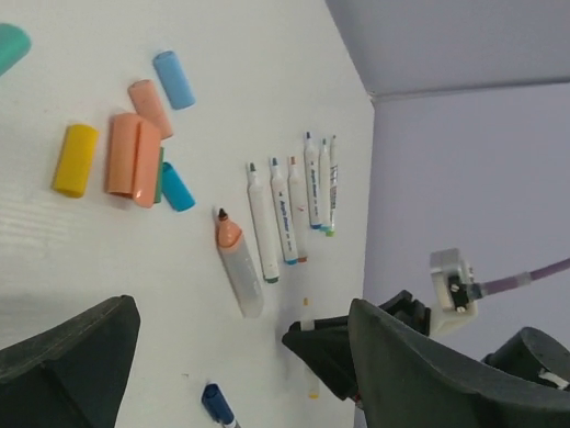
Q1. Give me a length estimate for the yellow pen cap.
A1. 0.031 metres

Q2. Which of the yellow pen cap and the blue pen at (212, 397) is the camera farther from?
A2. the blue pen

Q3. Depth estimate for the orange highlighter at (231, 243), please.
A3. 0.304 metres

